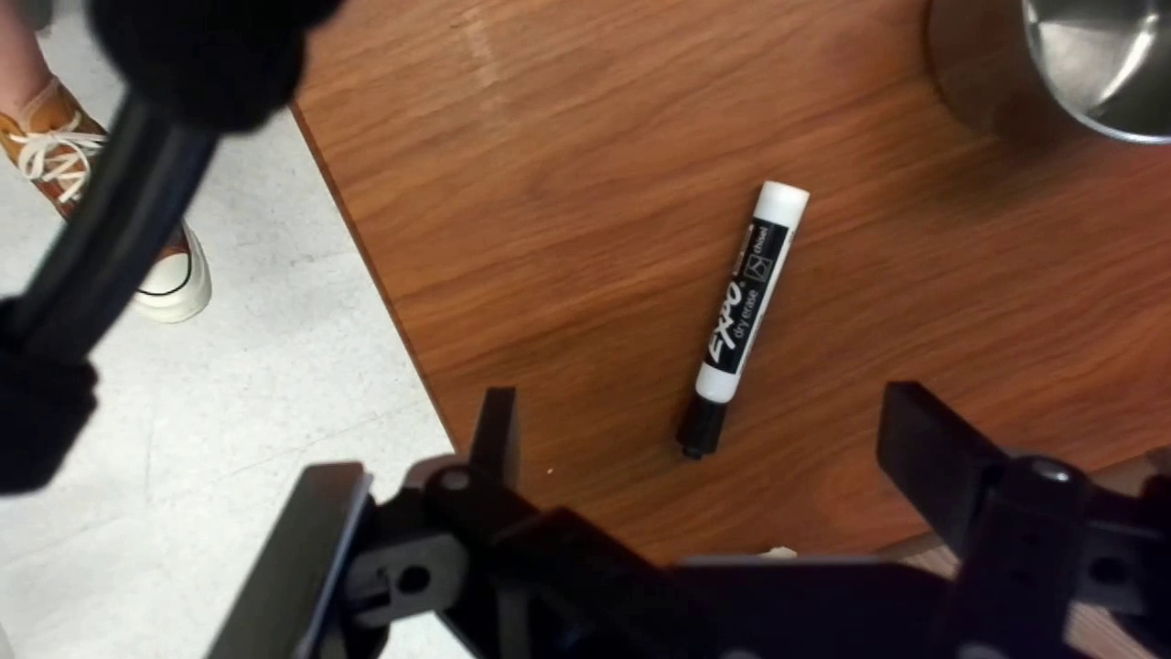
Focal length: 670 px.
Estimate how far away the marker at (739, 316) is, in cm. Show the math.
Actual span: about 12.3 cm
Opposite edges: (688, 455), (788, 186)
Span in pixels = sqrt((788 - 688)^2 + (455 - 186)^2) = 287 px
Distance = focal length * actual span / span in pixels = 670 * 12.3 / 287 = 28.7 cm
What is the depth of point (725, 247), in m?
0.29
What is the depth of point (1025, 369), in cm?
30.0
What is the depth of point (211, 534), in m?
1.18
